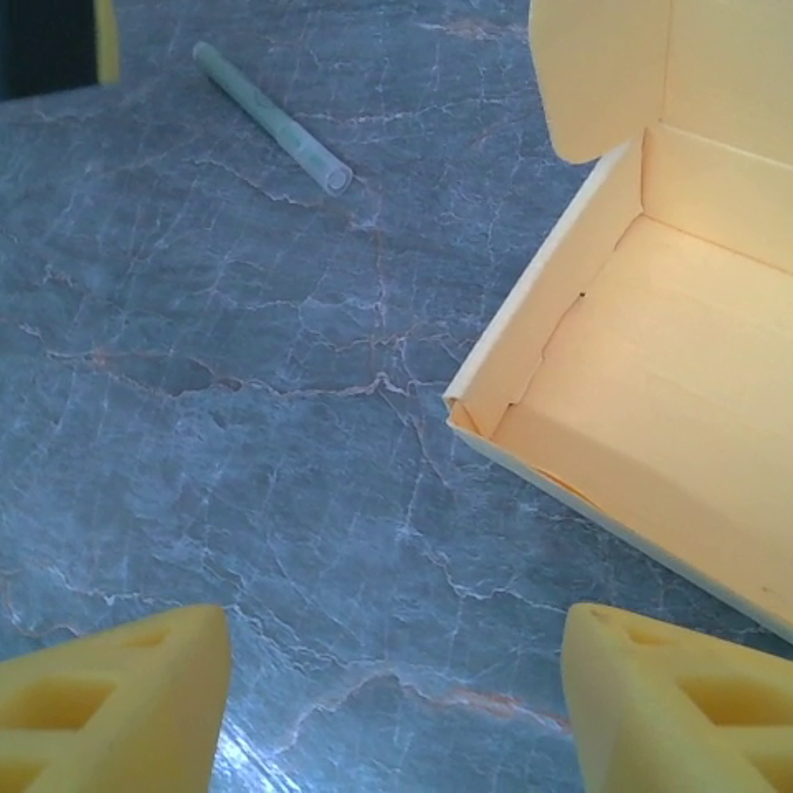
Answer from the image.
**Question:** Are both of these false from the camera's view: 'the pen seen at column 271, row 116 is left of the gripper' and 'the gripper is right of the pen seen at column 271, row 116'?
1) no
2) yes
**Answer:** 1

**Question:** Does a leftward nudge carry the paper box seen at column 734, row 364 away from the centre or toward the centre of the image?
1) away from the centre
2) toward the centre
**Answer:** 2

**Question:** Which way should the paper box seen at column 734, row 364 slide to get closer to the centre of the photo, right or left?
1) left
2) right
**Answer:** 1

